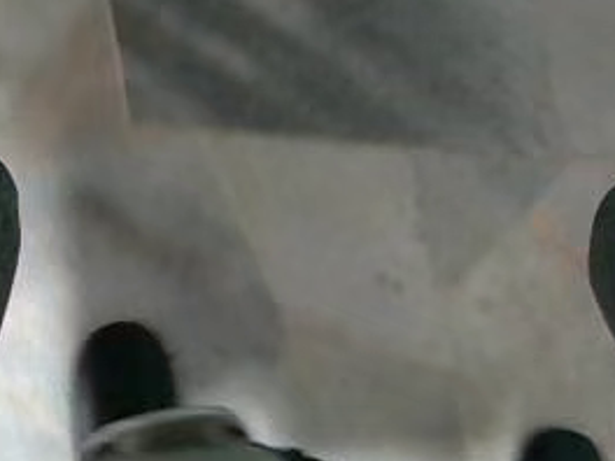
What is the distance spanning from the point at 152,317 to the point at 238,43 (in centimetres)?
20.4

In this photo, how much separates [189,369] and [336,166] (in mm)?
176

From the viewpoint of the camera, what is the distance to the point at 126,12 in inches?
26.09

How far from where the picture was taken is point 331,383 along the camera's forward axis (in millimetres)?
684

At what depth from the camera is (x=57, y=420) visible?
2.121 feet

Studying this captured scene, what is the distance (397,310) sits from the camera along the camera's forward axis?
2.271ft

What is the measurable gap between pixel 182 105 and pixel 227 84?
0.116 feet

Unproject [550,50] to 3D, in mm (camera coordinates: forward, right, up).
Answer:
(724, 185, 138)

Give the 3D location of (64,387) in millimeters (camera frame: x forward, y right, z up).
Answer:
(649, -165, -106)

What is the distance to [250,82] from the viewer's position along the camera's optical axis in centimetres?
67.7

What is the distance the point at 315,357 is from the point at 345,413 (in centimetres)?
4.4

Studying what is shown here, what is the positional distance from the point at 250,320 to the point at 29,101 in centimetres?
21.8

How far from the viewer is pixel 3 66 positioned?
2.126 ft

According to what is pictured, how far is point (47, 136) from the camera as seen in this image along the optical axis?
2.140ft

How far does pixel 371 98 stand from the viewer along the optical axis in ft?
2.273

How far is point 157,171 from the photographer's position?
664 mm

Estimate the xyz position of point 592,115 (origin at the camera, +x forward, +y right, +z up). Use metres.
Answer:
(0.728, 0.216, 0.088)

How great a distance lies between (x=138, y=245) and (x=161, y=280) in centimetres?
2.9
